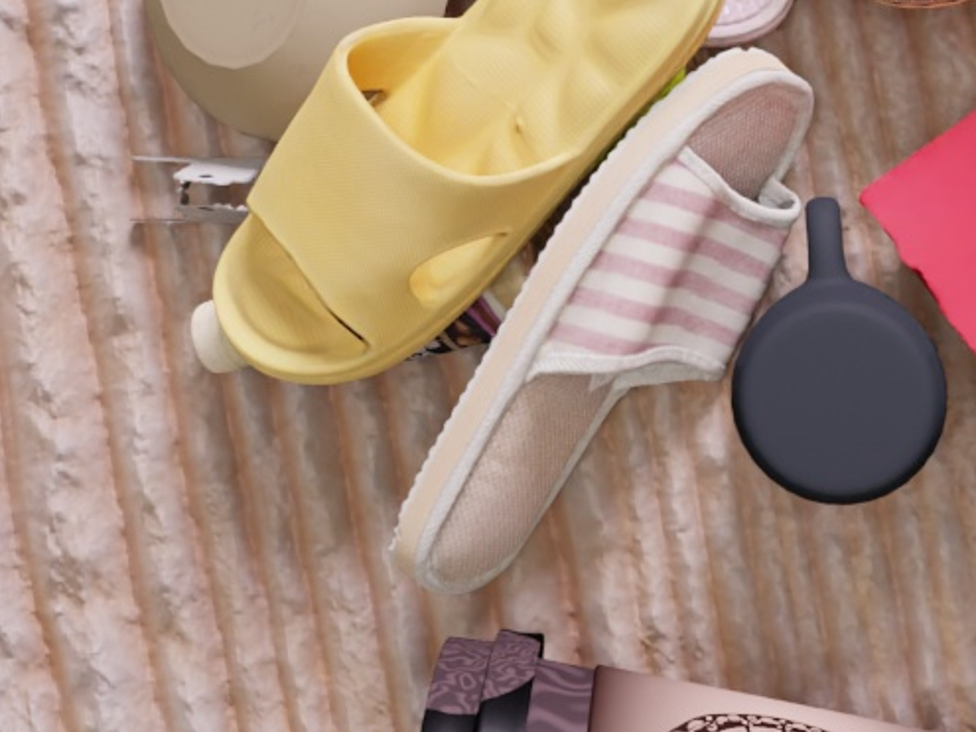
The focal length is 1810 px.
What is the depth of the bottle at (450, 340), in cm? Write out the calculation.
Edges: (188, 340), (525, 285)
Actual size ≈ 14.7 cm
Apparent size = √((525 − 188)² + (340 − 285)²) = 341 px
Distance from the camera = focal length × actual size ÷ apparent size = 1810 × 14.7 ÷ 341 = 78.0 cm
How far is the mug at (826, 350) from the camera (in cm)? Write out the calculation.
Edges: (830, 196), (830, 504)
Actual size ≈ 12.4 cm
Apparent size = 504 − 196 = 308 px
Distance from the camera = focal length × actual size ÷ apparent size = 1810 × 12.4 ÷ 308 = 72.9 cm
